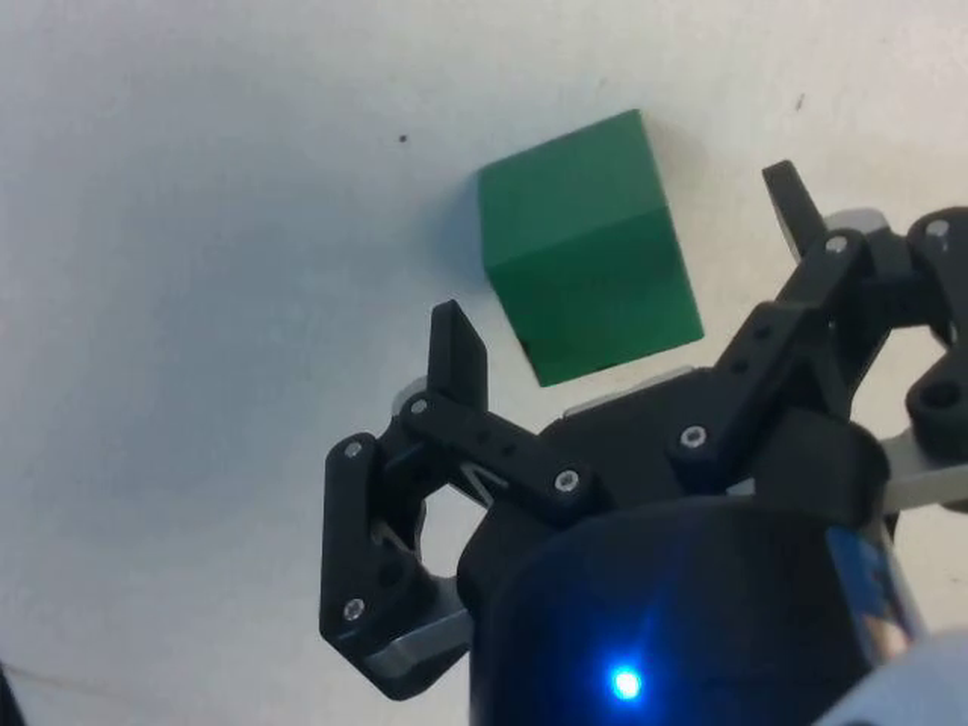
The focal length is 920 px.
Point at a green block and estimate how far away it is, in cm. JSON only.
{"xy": [587, 247], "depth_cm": 23.2}
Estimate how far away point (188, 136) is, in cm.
26.5
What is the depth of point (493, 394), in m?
0.34
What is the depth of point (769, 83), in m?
0.26
